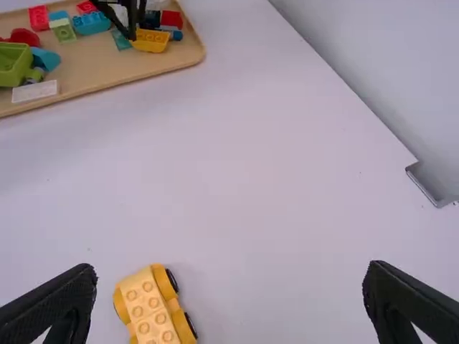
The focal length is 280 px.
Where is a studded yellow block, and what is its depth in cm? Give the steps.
Pixel: (152, 41)
Edges: (148, 51), (150, 30)
Apparent size = sqrt((150 - 148)^2 + (51 - 30)^2) = 21 px
Physical size ≈ 3.7 cm
Distance = focal length * physical size / apparent size = 280 * 3.7 / 21 = 49.3 cm
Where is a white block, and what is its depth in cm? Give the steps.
Pixel: (40, 89)
Edges: (12, 96), (57, 86)
Apparent size = sqrt((57 - 12)^2 + (96 - 86)^2) = 46 px
Physical size ≈ 6.5 cm
Distance = focal length * physical size / apparent size = 280 * 6.5 / 46 = 39.6 cm
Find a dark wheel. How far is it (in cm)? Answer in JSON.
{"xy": [171, 277], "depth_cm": 29.1}
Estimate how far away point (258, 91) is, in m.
0.453
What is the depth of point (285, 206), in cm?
35.4
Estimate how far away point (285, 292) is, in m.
0.303
